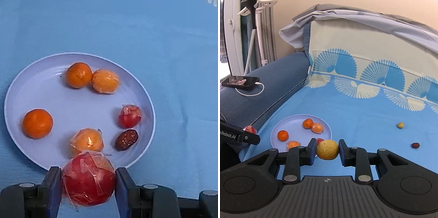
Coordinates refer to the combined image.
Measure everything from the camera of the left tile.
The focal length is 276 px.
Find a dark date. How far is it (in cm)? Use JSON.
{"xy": [126, 139], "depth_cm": 34.6}
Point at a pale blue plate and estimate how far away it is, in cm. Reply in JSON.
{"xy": [24, 95], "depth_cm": 37.0}
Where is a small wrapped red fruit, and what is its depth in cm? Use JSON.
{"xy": [129, 116], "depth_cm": 36.2}
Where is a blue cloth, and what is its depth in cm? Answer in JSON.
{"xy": [190, 89], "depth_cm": 44.0}
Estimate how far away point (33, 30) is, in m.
0.467
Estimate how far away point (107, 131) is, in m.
0.366
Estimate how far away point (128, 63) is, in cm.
45.4
